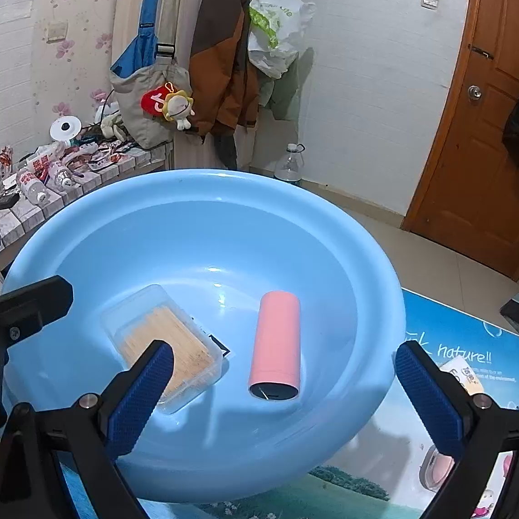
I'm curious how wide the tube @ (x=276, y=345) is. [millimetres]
33 millimetres
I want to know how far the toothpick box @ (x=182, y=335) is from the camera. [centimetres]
19.8 centimetres
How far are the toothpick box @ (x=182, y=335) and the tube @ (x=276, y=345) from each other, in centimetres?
7.3 centimetres
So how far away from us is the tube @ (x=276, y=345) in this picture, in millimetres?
189 millimetres
